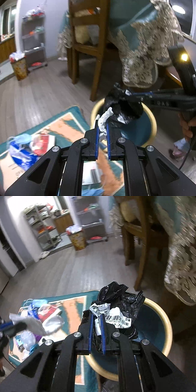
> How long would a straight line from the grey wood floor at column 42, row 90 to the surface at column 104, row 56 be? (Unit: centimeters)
About 68 cm.
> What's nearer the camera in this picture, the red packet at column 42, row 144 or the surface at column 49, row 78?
The red packet at column 42, row 144.
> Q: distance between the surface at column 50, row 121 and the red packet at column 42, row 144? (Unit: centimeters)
About 11 cm.
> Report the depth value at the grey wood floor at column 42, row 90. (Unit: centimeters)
About 81 cm.
